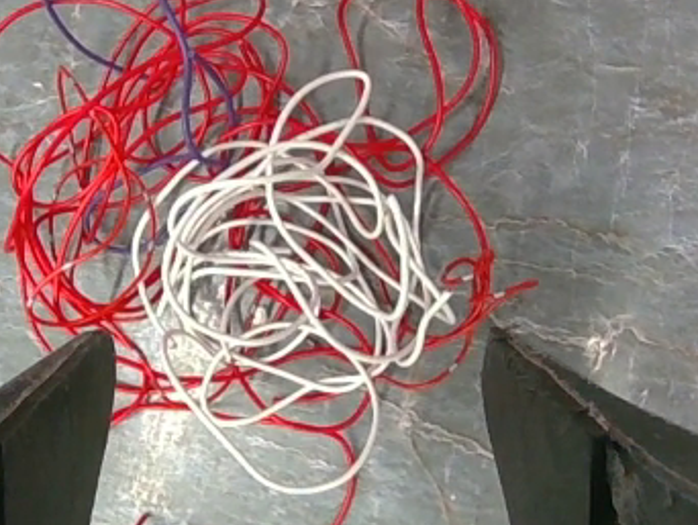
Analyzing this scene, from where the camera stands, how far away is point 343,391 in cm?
23.9

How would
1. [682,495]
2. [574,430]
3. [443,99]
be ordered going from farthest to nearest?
[443,99], [574,430], [682,495]

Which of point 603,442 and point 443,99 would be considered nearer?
point 603,442

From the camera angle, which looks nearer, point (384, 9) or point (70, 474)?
point (70, 474)

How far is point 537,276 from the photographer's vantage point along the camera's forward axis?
9.52 inches

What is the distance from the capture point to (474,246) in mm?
245

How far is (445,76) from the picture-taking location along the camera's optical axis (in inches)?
9.65

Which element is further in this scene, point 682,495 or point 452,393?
point 452,393

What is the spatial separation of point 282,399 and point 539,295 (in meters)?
0.087

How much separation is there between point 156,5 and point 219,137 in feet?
0.167

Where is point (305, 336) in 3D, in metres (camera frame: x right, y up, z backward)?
(-0.014, -0.022, -0.245)

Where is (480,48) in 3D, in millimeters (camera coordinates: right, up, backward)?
(38, 62, -233)

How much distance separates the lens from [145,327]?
26.5 cm

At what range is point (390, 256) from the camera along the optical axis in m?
0.246

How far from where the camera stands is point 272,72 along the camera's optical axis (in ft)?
0.836

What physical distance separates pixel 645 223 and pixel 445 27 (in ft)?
0.273

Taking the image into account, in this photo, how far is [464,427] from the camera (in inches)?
9.72

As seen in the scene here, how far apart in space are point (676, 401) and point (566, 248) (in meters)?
0.054

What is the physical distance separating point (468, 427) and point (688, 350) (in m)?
0.068

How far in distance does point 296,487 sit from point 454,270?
0.086 metres

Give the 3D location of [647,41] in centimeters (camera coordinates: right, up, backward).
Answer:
(8.7, 6.4, -23.5)

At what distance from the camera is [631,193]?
23.6cm

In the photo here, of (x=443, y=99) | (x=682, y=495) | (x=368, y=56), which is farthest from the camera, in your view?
(x=368, y=56)
